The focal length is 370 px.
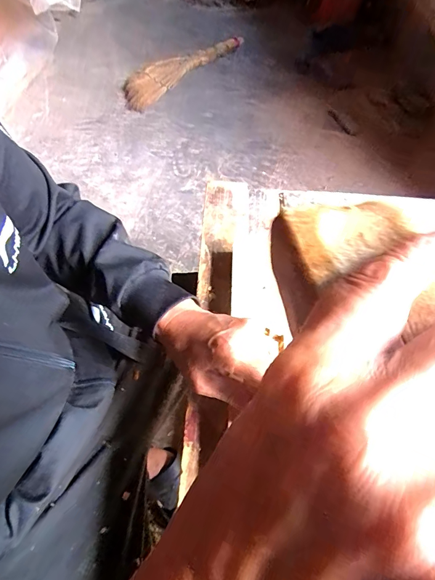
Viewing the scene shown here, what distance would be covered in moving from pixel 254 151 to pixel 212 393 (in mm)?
1263

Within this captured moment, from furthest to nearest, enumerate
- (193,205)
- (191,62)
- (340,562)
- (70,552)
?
(191,62) → (193,205) → (70,552) → (340,562)

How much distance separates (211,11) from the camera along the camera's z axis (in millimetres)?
2001

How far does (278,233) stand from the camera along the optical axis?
17.1 cm

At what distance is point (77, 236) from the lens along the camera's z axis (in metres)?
0.42

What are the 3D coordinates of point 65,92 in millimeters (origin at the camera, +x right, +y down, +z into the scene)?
(-638, -832, 1536)

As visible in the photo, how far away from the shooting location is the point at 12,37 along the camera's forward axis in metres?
1.51

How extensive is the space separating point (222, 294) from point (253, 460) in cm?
39.3

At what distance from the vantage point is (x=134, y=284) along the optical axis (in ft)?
1.29

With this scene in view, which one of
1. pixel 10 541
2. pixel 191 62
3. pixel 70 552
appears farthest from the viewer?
pixel 191 62

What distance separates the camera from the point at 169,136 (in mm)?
1420

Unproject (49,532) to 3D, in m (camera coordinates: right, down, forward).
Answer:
(-0.189, 0.273, 0.412)

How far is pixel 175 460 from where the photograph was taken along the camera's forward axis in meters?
0.74

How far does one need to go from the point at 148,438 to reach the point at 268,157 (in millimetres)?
1209

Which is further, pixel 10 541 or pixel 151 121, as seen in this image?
pixel 151 121

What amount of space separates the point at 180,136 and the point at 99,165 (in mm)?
331

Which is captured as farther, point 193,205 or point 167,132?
point 167,132

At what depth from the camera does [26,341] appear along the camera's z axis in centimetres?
31.2

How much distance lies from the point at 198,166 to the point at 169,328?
3.544 feet

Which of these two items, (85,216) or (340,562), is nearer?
(340,562)

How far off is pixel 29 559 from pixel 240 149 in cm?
136.5

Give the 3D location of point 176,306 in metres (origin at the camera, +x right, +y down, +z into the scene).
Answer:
(-0.043, 0.017, 0.383)

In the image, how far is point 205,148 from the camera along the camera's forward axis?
4.598ft
